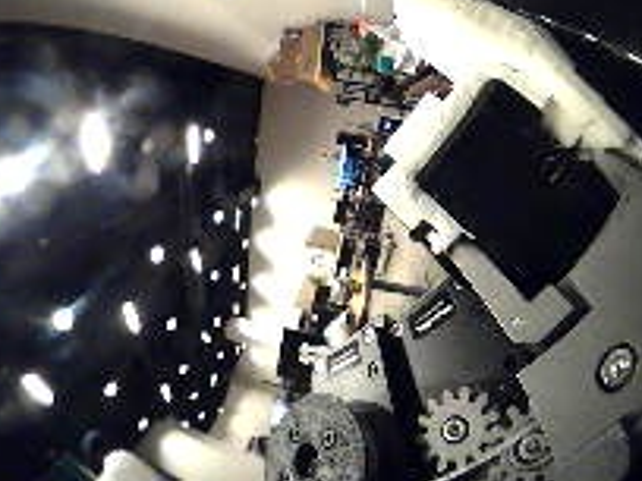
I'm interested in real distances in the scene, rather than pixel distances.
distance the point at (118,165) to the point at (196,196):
1.75 meters
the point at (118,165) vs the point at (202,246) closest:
the point at (118,165)
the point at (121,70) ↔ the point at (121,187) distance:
1.63 meters
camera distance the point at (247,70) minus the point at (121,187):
1.46 meters
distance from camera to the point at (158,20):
1.33 meters
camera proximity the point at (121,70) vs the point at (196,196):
the point at (121,70)
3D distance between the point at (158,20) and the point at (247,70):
3.07 meters
